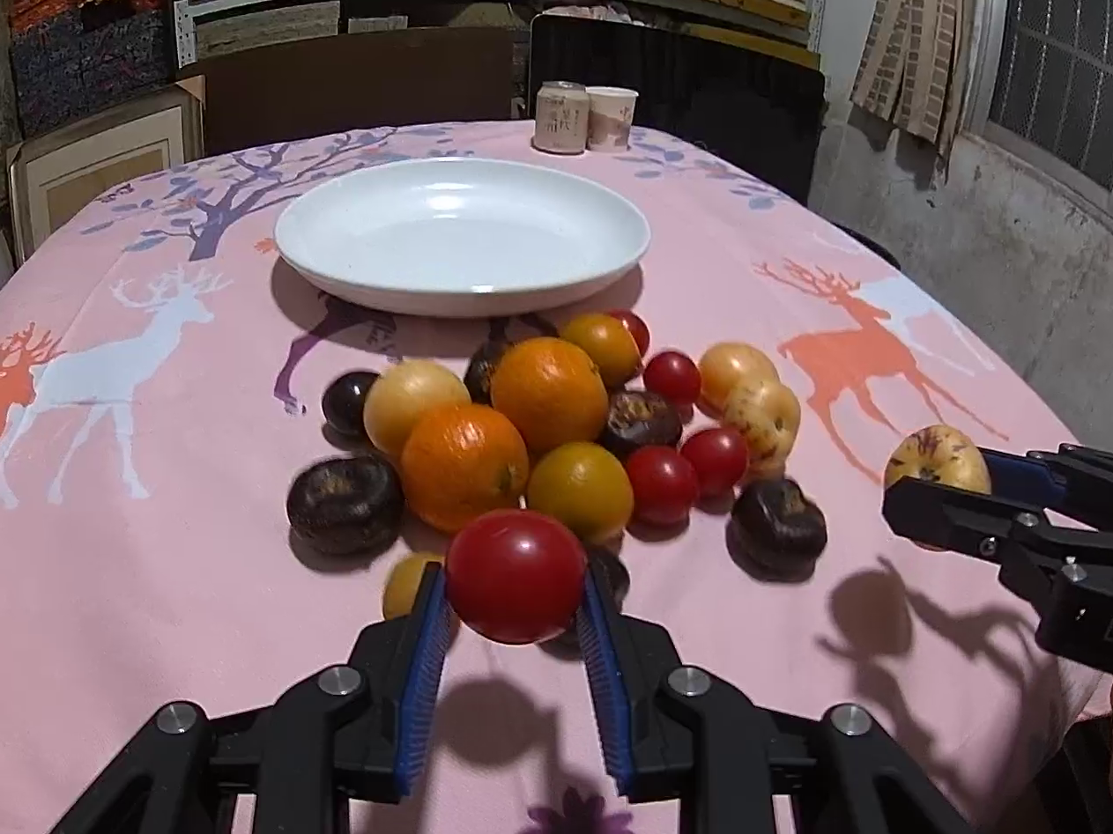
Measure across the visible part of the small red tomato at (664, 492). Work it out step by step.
Actual size ≈ 3.0 cm
Edges: (657, 445), (670, 525)
Apparent size = √((670 - 657)² + (525 - 445)²) = 81 px
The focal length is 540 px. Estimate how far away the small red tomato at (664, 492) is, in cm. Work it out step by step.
Depth = focal length × actual size / apparent size = 540 × 3.0 / 81 = 20.0 cm
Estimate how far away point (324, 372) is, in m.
0.27
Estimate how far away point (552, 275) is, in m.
0.34
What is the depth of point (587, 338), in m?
0.24
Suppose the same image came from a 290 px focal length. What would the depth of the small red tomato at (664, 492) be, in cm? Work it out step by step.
Depth = focal length × actual size / apparent size = 290 × 3.0 / 81 = 10.7 cm
